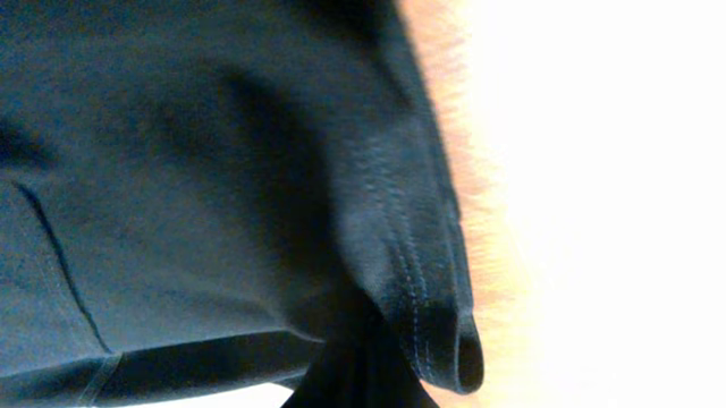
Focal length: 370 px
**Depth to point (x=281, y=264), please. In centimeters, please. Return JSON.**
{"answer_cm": 8.7}

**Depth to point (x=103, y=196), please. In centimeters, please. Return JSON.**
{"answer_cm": 7.7}

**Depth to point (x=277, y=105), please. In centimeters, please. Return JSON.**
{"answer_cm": 6.3}

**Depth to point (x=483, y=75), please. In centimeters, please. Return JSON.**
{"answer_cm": 5.2}

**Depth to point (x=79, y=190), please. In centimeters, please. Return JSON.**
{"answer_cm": 7.7}

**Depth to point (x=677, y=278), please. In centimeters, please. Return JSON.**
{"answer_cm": 8.6}

